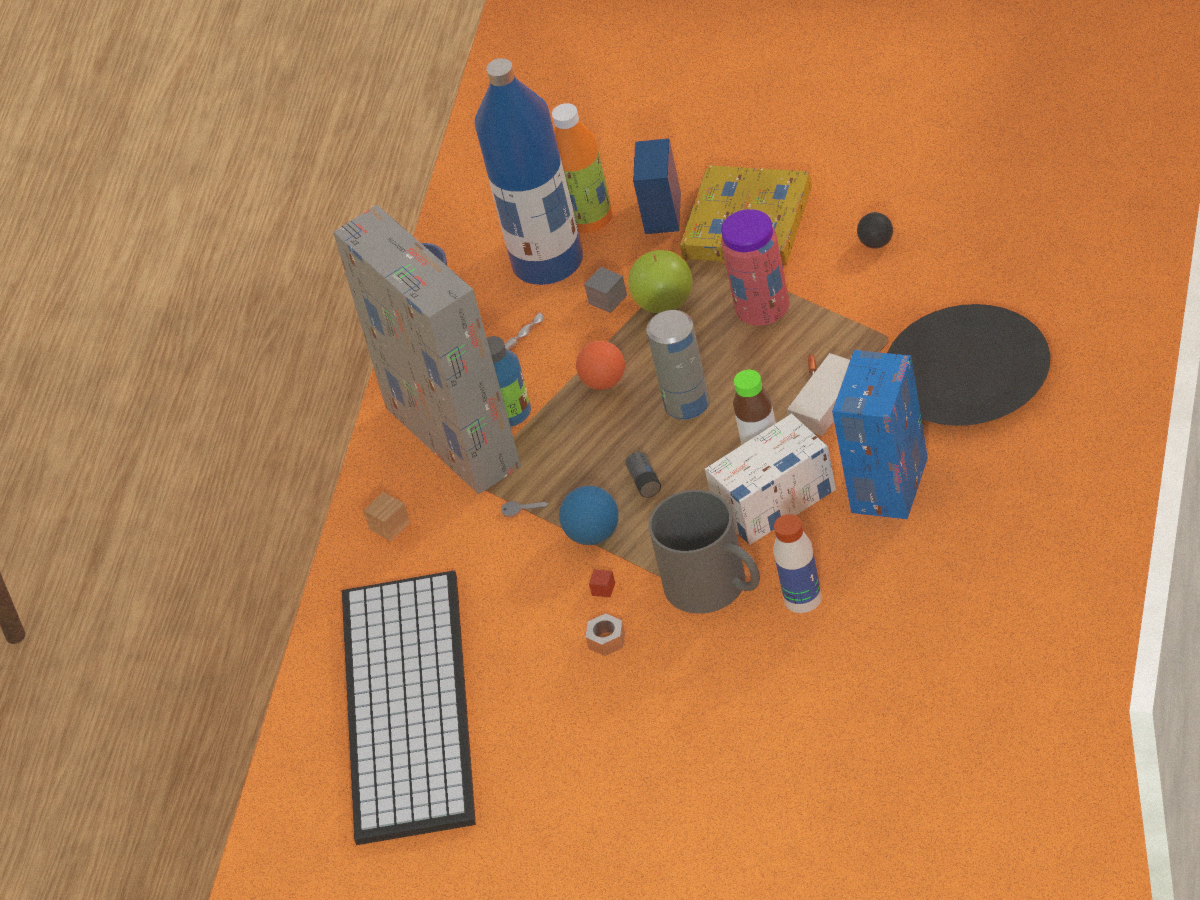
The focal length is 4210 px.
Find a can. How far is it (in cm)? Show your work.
Pixel: (678, 364)
Edges: (655, 369), (700, 359)
Apparent size = sqrt((700 - 655)^2 + (369 - 359)^2) = 46 px
Real size ≈ 5.2 cm
Depth = focal length * real size / apparent size = 4210 * 5.2 / 46 = 475.9 cm
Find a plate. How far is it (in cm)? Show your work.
Pixel: (974, 362)
Edges: (917, 390), (1037, 328)
Apparent size = sqrt((1037 - 917)^2 + (390 - 328)^2) = 135 px
Real size ≈ 15.7 cm
Depth = focal length * real size / apparent size = 4210 * 15.7 / 135 = 489.6 cm
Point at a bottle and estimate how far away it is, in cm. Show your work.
Pixel: (527, 179)
Edges: (489, 180), (561, 162)
Apparent size = sqrt((561 - 489)^2 + (180 - 162)^2) = 74 px
Real size ≈ 8.6 cm
Depth = focal length * real size / apparent size = 4210 * 8.6 / 74 = 489.3 cm
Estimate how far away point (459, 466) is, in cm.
480.4
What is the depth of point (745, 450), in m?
4.678
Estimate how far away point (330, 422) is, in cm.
594.5
